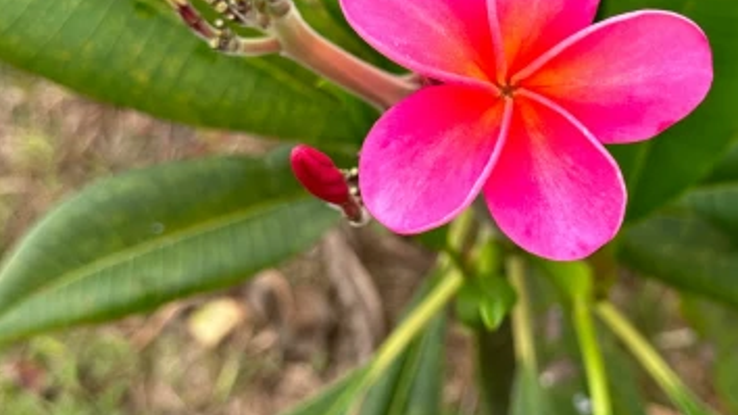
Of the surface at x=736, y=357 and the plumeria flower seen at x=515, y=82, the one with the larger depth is the surface at x=736, y=357.
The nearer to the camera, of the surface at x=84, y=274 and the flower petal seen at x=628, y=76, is the flower petal seen at x=628, y=76.
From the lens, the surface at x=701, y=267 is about 54.6 cm away.
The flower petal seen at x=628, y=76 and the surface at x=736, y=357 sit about 33.1 cm from each other.
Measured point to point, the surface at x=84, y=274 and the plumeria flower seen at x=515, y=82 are 22.7 cm apart.
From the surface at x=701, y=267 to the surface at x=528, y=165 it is 24.7 cm.
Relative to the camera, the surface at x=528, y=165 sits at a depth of 31.2 cm.
